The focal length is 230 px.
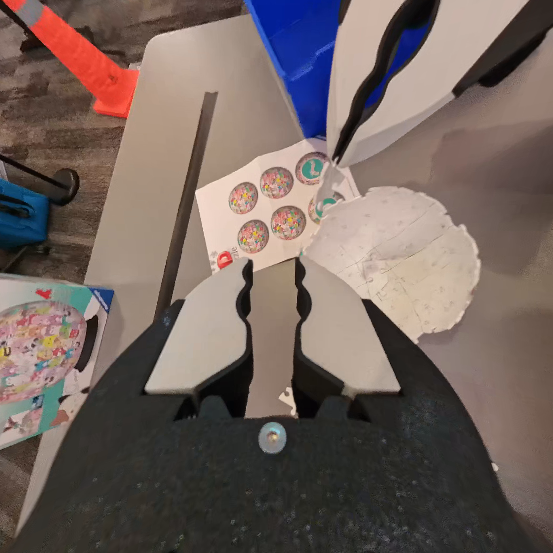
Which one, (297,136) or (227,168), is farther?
(227,168)

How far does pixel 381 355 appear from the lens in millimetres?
71

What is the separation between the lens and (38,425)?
293 mm

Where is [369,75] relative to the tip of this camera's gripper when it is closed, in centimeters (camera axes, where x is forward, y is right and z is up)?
(-3.6, 4.4, 8.3)

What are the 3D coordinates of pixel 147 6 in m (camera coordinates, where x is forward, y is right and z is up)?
(1.509, -0.842, 1.758)

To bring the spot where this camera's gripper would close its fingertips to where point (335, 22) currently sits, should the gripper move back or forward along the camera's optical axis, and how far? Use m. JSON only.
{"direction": "forward", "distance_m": 0.174}

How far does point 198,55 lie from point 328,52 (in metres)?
0.308

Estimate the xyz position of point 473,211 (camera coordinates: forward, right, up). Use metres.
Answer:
(0.238, 0.201, 0.066)

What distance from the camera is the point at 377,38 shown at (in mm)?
100

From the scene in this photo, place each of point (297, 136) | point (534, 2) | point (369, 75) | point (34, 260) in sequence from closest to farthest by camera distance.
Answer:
point (534, 2), point (369, 75), point (297, 136), point (34, 260)

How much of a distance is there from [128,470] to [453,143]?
35.4 cm

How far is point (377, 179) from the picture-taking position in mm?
271

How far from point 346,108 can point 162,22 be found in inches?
83.65

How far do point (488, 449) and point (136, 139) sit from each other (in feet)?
2.003

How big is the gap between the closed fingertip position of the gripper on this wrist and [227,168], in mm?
251

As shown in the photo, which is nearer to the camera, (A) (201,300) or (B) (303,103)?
(A) (201,300)

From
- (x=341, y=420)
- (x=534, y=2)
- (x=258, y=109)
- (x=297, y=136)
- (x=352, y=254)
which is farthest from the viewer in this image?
(x=258, y=109)

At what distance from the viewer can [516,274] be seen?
0.220 metres

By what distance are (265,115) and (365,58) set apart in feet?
0.870

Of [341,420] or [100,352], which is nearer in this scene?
[341,420]

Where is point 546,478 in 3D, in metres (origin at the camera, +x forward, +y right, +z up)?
(0.194, 0.226, -0.169)

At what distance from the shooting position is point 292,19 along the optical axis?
1.087 ft

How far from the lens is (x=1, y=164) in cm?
146.1

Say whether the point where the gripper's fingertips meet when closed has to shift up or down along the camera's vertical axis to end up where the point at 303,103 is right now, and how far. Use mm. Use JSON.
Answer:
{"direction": "up", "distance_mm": 174}

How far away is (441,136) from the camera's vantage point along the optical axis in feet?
0.844

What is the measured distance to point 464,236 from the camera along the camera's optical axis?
160 millimetres

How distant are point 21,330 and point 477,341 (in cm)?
48.4
